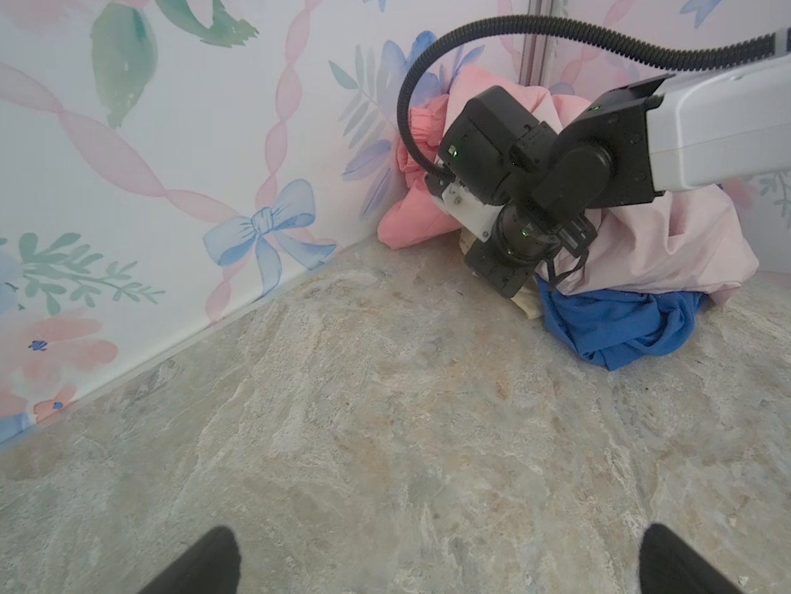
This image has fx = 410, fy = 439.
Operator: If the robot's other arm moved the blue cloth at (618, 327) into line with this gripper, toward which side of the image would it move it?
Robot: left
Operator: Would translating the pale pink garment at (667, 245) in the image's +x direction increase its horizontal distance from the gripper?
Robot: yes
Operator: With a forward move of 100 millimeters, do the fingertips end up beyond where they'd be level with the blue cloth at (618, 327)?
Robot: no
